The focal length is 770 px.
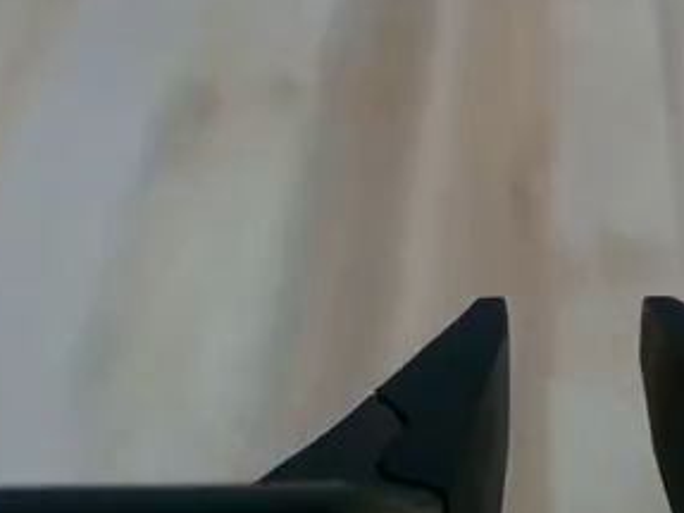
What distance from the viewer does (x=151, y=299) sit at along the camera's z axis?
235 millimetres

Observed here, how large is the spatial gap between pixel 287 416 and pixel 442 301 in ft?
0.175

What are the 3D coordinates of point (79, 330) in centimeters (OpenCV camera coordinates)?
(-6.9, 2.0, 23.2)

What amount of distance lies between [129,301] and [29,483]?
51mm

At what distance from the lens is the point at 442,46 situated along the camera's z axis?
0.917 feet

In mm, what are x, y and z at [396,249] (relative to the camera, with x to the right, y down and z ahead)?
(17, -2, 239)

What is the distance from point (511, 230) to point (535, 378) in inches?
1.93

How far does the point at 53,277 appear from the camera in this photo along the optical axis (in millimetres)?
240

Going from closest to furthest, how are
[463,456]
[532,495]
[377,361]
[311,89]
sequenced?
[463,456] → [532,495] → [377,361] → [311,89]

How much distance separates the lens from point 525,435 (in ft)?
0.684

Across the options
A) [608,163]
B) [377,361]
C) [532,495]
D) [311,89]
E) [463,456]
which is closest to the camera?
[463,456]

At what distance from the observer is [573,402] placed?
8.34 inches

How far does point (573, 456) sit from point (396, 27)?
0.166m

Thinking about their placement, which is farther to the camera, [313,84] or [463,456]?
[313,84]

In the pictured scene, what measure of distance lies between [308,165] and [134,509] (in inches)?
8.68

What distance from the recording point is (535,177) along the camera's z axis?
0.818ft

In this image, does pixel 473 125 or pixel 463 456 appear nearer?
pixel 463 456

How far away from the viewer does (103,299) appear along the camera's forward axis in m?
0.236

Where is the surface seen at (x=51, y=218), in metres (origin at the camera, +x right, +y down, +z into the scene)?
(-0.084, -0.012, 0.250)

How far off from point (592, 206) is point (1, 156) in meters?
0.186

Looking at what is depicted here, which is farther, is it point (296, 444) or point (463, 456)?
point (296, 444)

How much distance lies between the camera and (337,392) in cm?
21.8

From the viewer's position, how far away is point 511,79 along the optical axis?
0.887 feet
